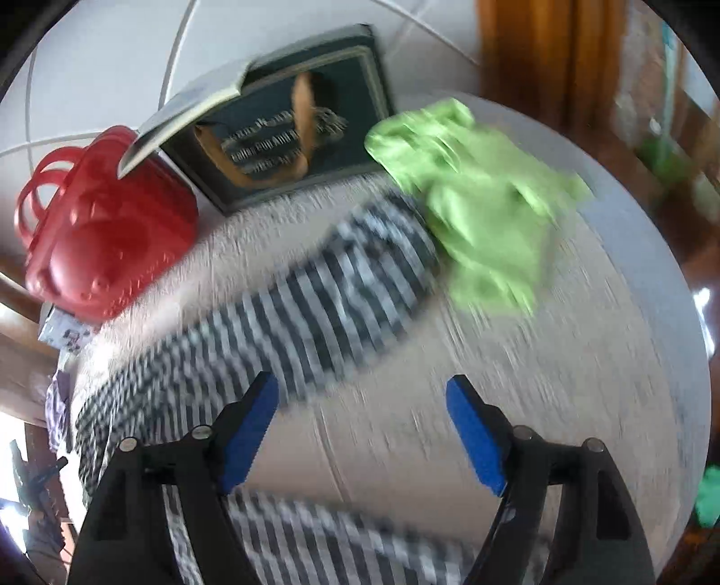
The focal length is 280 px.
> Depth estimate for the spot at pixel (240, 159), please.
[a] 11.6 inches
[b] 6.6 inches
a
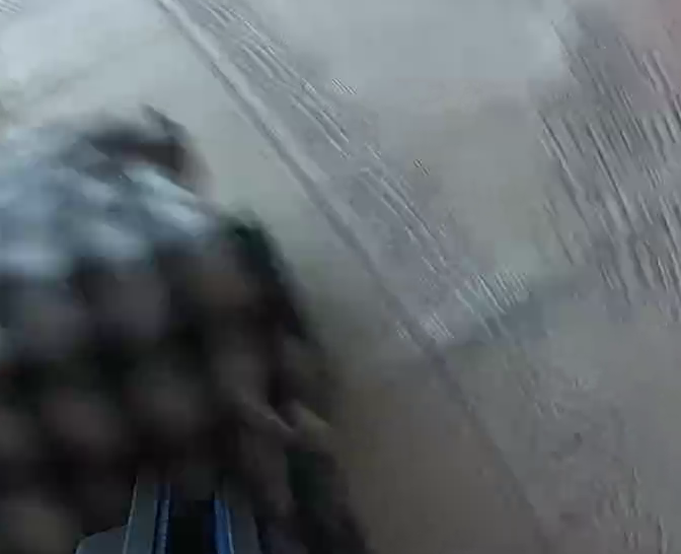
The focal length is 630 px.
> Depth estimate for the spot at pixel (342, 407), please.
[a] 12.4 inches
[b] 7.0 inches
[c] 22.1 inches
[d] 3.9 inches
b
